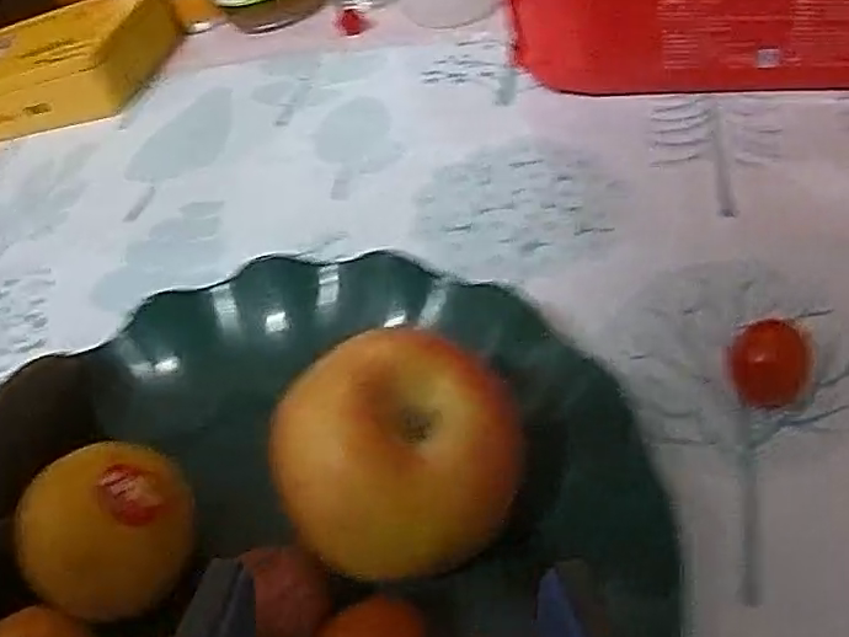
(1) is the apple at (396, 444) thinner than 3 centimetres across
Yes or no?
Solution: no
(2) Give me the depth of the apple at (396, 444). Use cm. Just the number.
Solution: 17.5
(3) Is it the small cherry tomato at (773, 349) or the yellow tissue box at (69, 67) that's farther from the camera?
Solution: yellow tissue box
